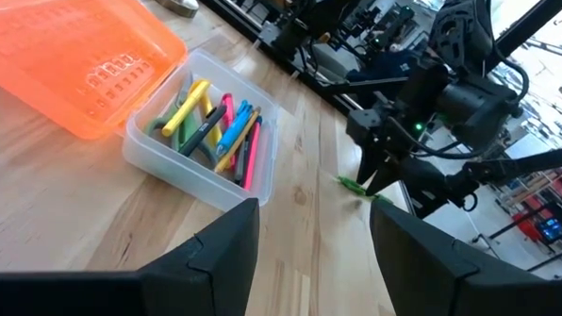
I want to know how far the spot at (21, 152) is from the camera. Its depth is about 8.2 in.
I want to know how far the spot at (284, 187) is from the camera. Its depth is about 14.6 in.
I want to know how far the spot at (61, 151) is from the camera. Its depth is about 8.9 in.
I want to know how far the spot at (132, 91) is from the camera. Its depth is about 12.3 in.
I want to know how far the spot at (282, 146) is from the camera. Its depth is about 17.3 in.
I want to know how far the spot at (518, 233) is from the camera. Its depth is about 130.8 in.
